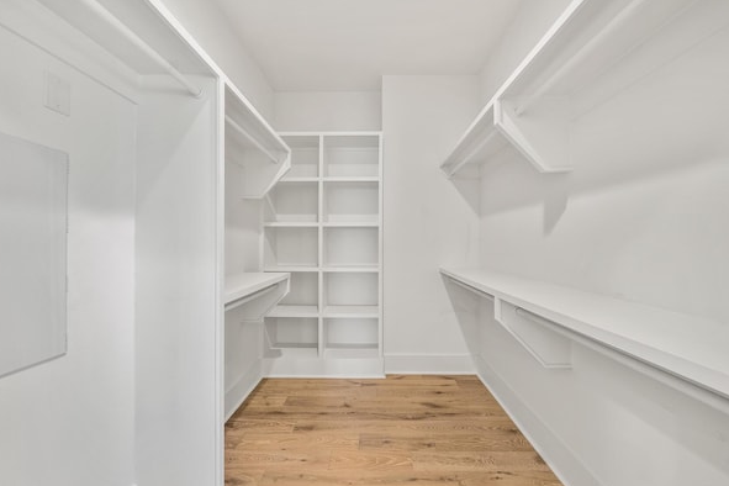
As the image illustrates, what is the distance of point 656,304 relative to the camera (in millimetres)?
946

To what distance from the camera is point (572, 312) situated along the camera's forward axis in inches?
35.4

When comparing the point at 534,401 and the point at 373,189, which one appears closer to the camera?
the point at 534,401

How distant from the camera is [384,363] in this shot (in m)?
2.60

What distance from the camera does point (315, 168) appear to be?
289 centimetres

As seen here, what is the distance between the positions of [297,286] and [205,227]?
178 centimetres

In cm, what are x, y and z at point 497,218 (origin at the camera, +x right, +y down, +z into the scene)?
(87, -16, 223)

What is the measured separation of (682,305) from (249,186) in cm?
212

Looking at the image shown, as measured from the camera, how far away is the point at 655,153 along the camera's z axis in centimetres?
95

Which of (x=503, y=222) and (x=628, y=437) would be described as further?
(x=503, y=222)

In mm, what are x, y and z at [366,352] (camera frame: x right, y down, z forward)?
(24, 852, 2718)

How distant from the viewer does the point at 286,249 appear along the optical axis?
2902 millimetres

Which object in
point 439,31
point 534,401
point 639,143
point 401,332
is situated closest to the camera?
point 639,143

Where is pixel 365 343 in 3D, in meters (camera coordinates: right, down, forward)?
(0.02, 0.84, 2.91)

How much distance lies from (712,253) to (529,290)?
0.60 m

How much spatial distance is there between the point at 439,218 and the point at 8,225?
230 centimetres

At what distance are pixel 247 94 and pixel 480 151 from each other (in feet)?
5.12

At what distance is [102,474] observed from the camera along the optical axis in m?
1.12

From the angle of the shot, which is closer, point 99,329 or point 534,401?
point 99,329

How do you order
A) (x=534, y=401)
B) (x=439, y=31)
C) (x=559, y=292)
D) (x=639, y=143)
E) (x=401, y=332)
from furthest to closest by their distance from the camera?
(x=401, y=332) → (x=439, y=31) → (x=534, y=401) → (x=559, y=292) → (x=639, y=143)

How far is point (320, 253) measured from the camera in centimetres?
257

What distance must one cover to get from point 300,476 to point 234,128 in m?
1.54

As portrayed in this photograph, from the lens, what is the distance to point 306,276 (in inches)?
114
